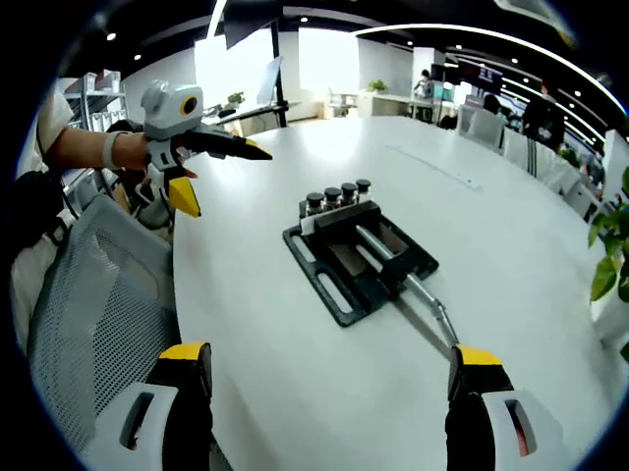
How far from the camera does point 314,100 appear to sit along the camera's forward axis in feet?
12.280

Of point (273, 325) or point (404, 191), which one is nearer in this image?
point (273, 325)

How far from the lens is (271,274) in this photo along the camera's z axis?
0.760 feet

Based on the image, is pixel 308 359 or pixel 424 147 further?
pixel 424 147

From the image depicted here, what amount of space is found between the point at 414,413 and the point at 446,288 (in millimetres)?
140

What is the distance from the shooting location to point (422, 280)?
0.214m

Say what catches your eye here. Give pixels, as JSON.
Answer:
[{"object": "window", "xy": [326, 59]}]

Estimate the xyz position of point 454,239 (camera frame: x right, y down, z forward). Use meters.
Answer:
(0.189, -0.012, 0.259)

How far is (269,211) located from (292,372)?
240mm

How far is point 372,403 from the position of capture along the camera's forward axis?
13.1cm

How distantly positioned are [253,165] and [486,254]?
51.9cm

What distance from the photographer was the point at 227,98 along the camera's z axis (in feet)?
8.874

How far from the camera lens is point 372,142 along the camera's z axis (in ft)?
1.860

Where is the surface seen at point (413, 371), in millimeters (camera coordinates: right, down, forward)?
(78, 108, 147)

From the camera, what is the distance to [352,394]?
0.138 m

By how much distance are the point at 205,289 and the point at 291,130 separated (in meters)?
0.704

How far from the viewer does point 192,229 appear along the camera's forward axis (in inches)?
11.83

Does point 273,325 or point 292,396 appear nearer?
point 292,396
